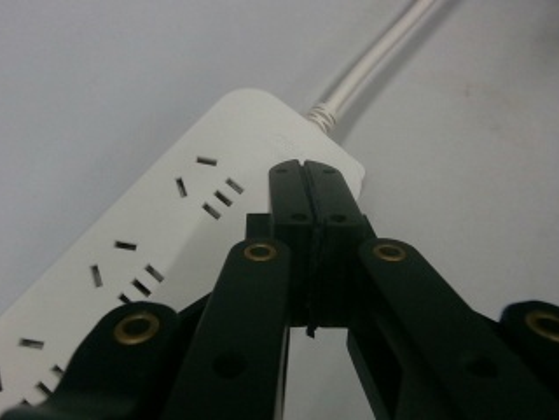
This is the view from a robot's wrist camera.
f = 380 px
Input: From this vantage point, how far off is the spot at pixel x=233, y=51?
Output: It's about 19.5 centimetres away.
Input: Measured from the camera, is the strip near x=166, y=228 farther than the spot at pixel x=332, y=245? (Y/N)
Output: Y.
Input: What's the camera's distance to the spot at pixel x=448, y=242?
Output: 17.7 centimetres or so.
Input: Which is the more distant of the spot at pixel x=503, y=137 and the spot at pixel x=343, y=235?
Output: The spot at pixel x=503, y=137, by depth.
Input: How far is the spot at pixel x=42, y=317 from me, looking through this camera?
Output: Somewhere near 12.3 centimetres.
